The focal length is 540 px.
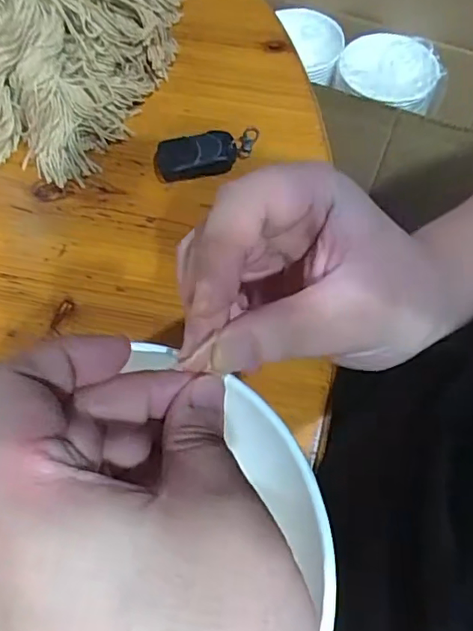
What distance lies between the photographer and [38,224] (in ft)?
1.340

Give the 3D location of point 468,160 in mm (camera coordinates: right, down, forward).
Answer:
(239, -160, 569)

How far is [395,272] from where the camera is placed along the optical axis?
0.222 meters

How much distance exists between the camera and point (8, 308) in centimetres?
37.9

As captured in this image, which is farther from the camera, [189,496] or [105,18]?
[105,18]

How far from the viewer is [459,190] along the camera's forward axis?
1.931ft

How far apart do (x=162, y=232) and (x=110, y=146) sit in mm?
94

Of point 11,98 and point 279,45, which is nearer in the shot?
point 11,98

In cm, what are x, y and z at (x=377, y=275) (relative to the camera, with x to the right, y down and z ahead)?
(5.5, -1.6, 21.5)

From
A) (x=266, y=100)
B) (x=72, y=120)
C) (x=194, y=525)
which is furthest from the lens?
(x=266, y=100)

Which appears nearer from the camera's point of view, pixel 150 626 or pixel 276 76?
pixel 150 626

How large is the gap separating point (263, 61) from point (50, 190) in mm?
225

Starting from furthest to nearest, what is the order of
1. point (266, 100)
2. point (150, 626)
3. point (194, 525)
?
point (266, 100) > point (194, 525) > point (150, 626)

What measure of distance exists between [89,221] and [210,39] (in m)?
0.221

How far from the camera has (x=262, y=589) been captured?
13.0 cm

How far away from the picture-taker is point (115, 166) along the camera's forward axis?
0.435 meters

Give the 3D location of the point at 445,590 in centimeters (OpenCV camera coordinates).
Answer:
(7.5, 9.9, 19.9)

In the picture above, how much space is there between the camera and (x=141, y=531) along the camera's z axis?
0.131m

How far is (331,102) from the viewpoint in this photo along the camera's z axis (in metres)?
0.570

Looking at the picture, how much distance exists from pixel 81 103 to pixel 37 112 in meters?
0.040

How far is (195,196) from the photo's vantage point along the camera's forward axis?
1.374 ft

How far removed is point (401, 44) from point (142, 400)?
950 mm

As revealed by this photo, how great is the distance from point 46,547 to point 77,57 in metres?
0.418
